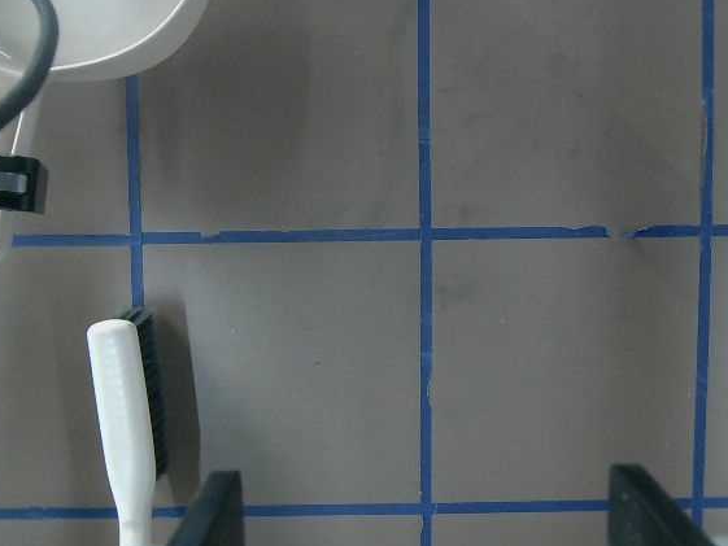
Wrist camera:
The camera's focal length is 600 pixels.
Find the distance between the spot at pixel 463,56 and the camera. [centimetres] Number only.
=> 48.9
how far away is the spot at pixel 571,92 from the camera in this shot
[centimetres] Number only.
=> 49.0
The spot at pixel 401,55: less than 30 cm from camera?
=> no
